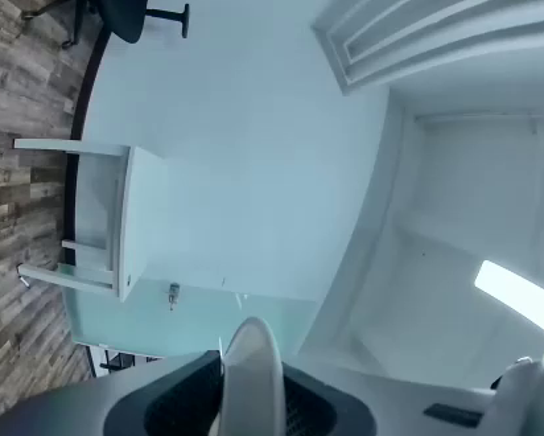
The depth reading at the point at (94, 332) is 114 centimeters.
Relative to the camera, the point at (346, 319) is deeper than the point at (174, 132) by 96 centimeters.
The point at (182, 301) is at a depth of 144 centimeters.
